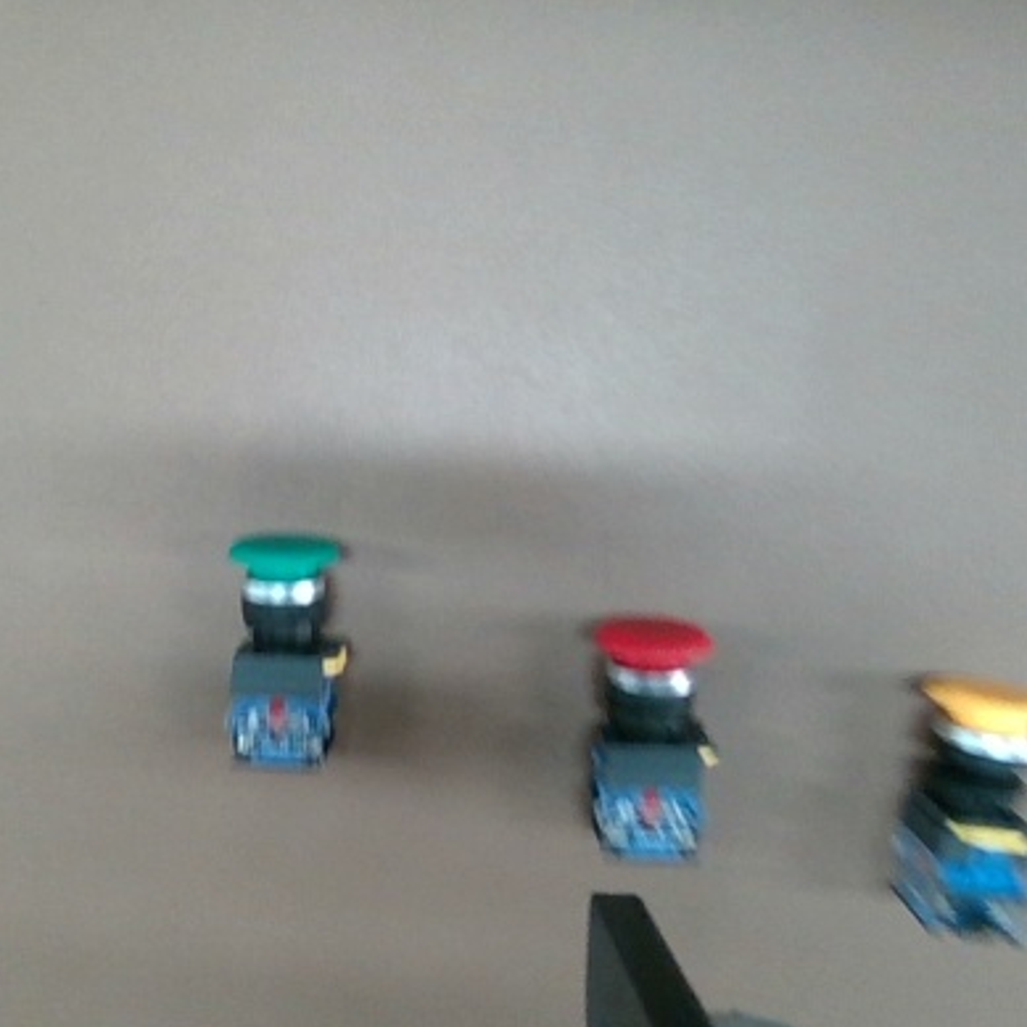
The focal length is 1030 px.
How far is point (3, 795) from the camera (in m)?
0.400
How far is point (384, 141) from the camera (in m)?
0.351
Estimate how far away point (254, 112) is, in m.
0.355
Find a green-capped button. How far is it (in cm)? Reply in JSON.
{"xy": [286, 558], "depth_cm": 34.6}
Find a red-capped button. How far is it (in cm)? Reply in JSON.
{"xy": [642, 642], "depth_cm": 33.8}
